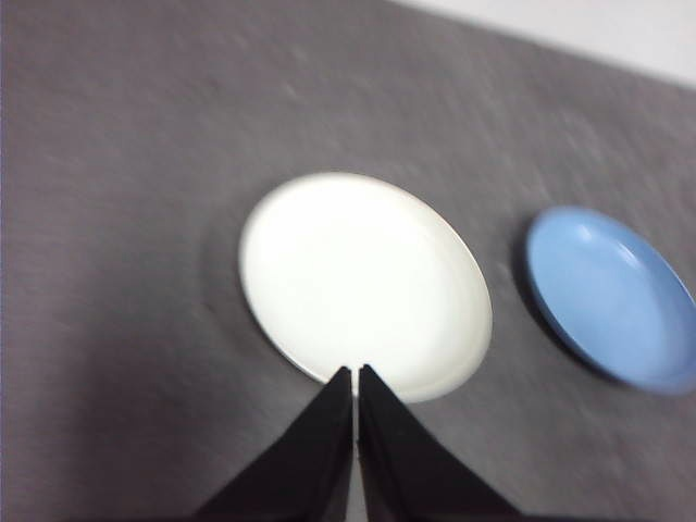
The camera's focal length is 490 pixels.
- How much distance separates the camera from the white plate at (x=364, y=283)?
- Approximately 40.0 centimetres.
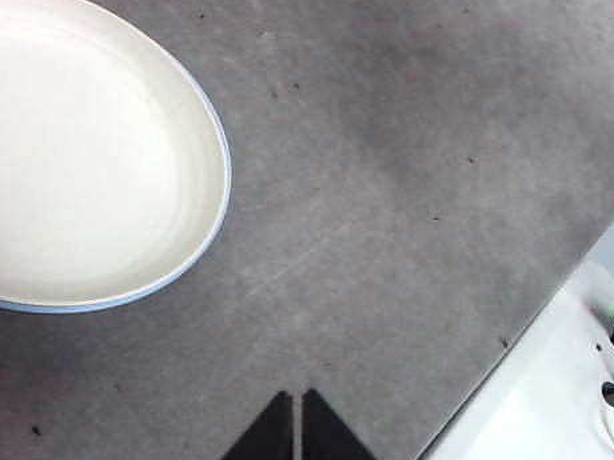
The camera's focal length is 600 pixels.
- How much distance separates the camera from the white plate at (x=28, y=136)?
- Approximately 31.7 centimetres.
